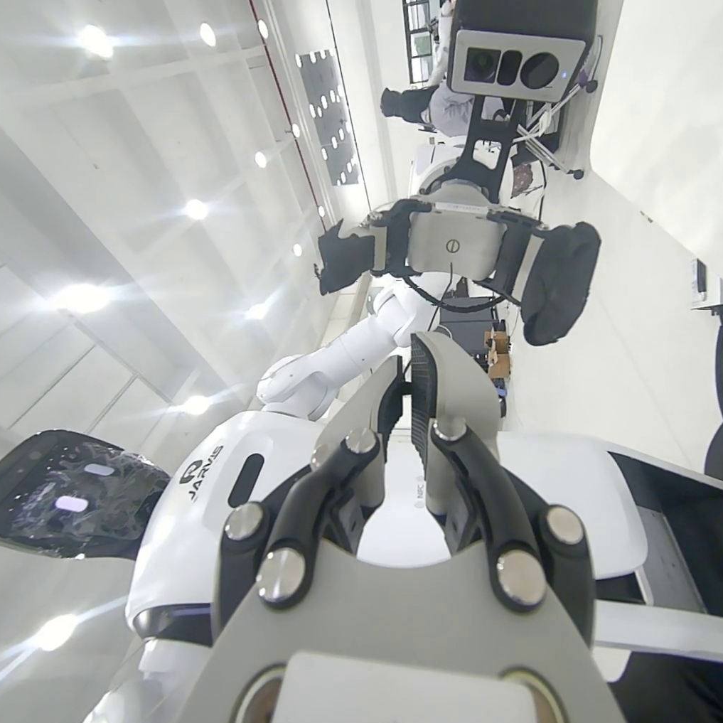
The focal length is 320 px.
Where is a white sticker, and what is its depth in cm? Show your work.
Pixel: (333, 702)
Edge pixels: (279, 701), (532, 701)
Span in pixels = 532 - 279 = 253 px
Actual span: about 3.6 cm
Distance from the camera = focal length * actual span / span in pixels = 320 * 3.6 / 253 = 4.6 cm
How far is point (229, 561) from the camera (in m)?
0.06
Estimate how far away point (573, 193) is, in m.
2.34
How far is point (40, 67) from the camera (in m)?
3.12
